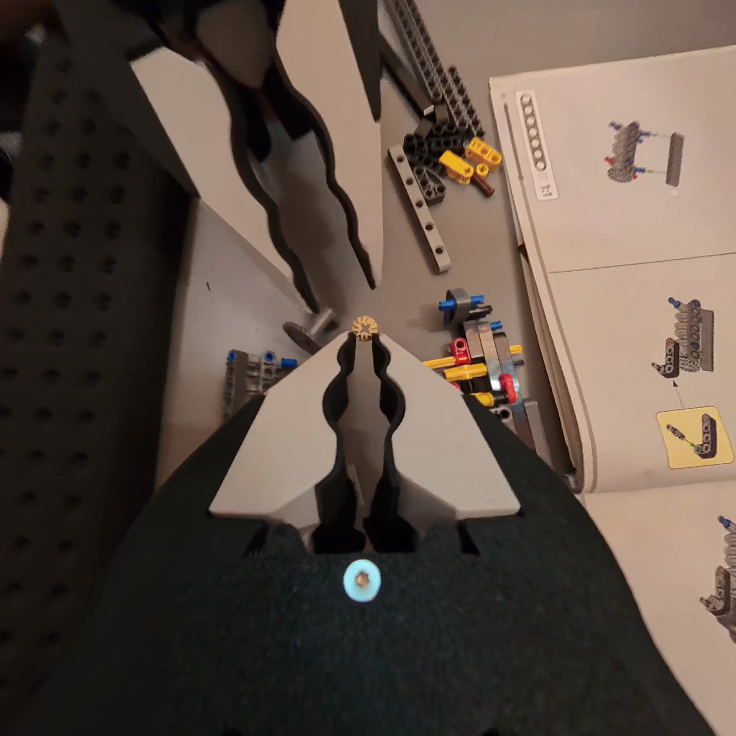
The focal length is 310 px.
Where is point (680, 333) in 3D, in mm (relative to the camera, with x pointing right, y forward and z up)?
(174, 171, 19)

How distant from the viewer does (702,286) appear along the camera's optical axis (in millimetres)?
177

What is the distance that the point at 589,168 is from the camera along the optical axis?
19.2 cm

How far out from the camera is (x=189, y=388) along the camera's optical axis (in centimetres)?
18.6

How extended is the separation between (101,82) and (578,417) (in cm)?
23.6

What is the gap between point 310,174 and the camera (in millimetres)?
202

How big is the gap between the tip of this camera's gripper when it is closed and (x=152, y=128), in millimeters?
112

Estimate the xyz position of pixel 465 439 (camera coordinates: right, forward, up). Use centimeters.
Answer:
(2.5, 8.0, -1.9)

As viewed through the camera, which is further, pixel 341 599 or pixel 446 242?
pixel 446 242

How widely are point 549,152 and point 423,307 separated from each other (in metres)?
0.13

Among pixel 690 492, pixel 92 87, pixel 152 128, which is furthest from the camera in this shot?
pixel 92 87

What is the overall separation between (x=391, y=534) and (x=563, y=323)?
0.497ft

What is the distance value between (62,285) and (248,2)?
16.7 cm

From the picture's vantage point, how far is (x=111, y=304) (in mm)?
172

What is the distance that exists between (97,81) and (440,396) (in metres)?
0.15

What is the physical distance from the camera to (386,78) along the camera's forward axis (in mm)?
208

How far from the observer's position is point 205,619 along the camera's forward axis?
0.149 feet

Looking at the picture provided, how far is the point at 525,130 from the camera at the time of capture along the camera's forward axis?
0.649 ft

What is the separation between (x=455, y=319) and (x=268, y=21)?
144 mm

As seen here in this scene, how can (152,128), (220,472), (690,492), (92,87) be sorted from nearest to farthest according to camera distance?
(220,472) → (152,128) → (690,492) → (92,87)

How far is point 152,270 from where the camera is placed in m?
0.18

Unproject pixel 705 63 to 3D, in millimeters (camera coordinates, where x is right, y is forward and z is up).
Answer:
(218, 199, 197)

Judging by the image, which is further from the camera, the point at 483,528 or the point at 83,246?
the point at 83,246

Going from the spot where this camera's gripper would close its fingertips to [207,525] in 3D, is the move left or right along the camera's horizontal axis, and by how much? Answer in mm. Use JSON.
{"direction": "left", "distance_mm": 31}

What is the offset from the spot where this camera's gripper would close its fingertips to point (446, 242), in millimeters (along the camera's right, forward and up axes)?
(50, 41, 64)

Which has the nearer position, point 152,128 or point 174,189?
point 152,128

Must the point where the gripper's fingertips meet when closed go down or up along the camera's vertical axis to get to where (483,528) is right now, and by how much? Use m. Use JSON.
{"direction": "down", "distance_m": 0.047}
